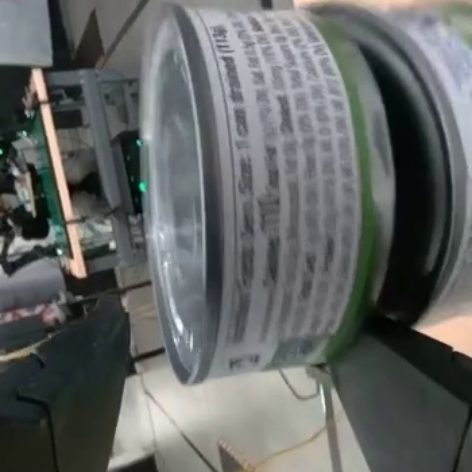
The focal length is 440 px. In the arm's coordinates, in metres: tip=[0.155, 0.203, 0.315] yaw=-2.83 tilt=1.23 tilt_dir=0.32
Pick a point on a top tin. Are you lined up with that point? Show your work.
Top tin: at (290, 198)
Where the gripper would land if lowered vertically: (225, 319)
Error right in the image ~ 0.029 m
Error up in the image ~ 0.038 m
Image right, in the arm's axes = (cos(yaw), sin(yaw)) = (cos(-2.83), sin(-2.83)) = (-0.952, -0.307)
Image up, in the arm's axes = (-sin(yaw), cos(yaw)) = (0.307, -0.952)
Move = error right * image right + error up * image up = 0.029 * (-0.952, -0.307) + 0.038 * (0.307, -0.952) = (-0.016, -0.045) m
Target = tip + move = (0.155, 0.203) + (-0.016, -0.045) = (0.139, 0.158) m
Distance to move = sqrt((-0.016)**2 + (-0.045)**2) = 0.048 m
Lined up (within 0.02 m)? 0.048 >= 0.02, so no
